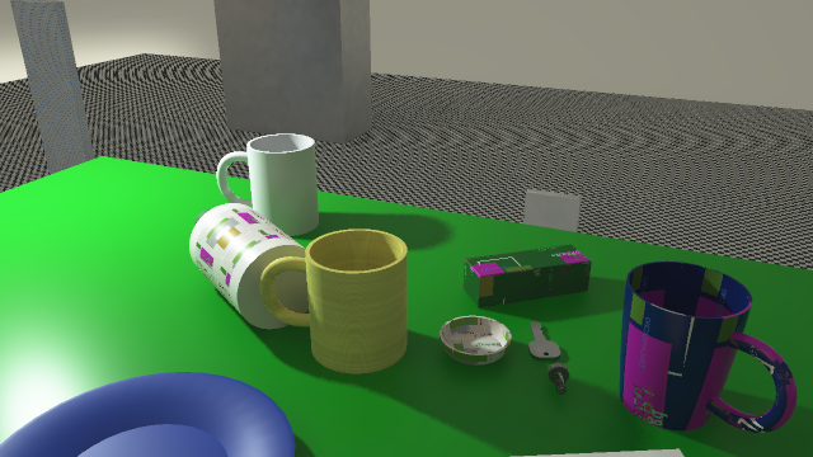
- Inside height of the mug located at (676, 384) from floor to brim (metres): 0.080 meters
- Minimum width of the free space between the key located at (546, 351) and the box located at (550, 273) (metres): 0.035 meters
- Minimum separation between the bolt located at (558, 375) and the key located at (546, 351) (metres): 0.021 meters
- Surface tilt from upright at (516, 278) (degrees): 1 deg
